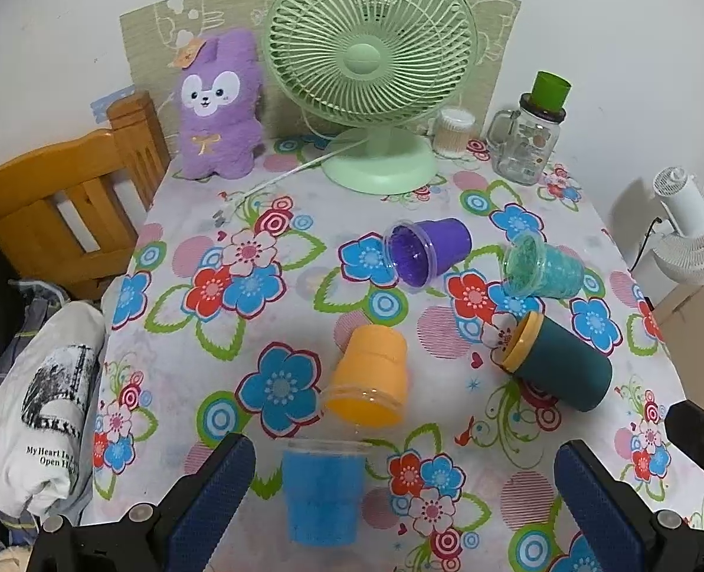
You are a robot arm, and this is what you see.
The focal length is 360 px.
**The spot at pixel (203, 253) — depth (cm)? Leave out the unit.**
43.1

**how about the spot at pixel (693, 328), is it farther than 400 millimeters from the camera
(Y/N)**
Y

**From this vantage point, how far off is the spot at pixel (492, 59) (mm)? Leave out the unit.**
483

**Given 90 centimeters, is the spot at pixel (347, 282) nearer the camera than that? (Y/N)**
Y

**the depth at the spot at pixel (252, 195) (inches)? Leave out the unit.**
19.5

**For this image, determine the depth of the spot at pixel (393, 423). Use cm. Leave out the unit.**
30.2

